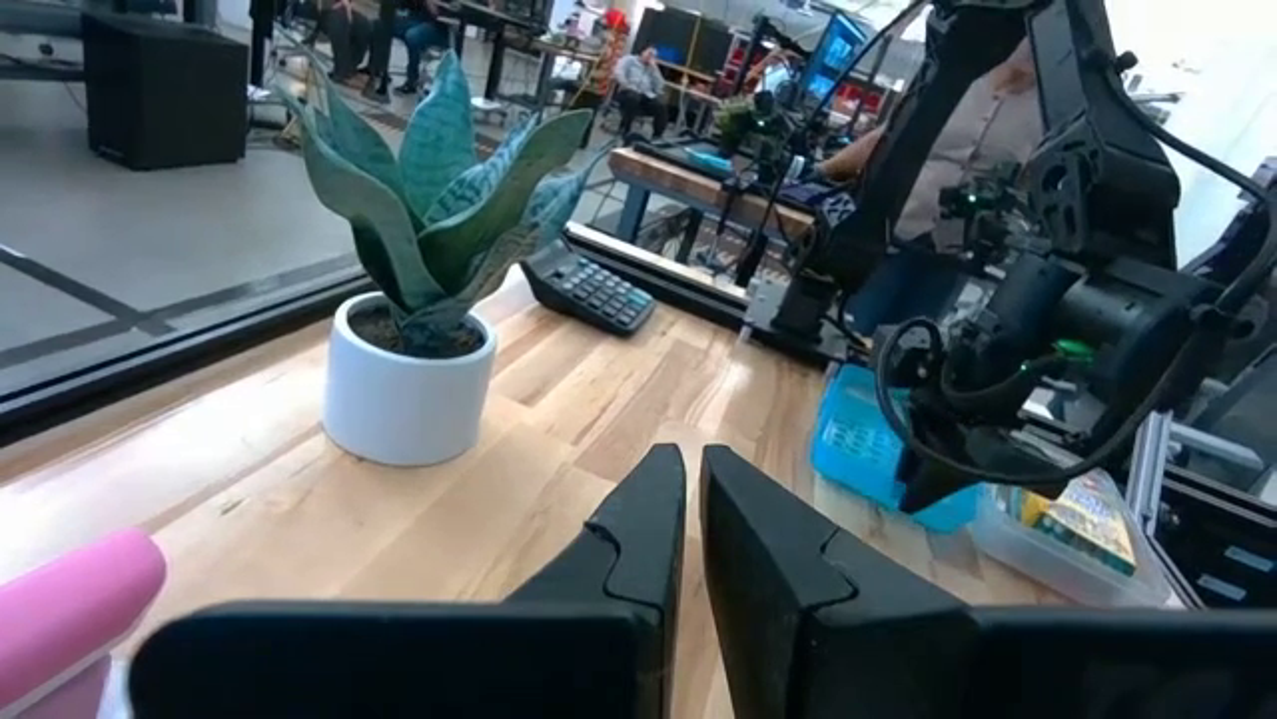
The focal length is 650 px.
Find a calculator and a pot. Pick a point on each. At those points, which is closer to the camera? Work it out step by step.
Calculator: at (579, 288), depth ≈ 69.3 cm
Pot: at (402, 400), depth ≈ 37.3 cm
Comparison: 37.3 < 69.3
Answer: pot
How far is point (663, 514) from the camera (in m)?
0.078
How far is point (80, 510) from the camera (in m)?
0.300
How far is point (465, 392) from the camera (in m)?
0.397
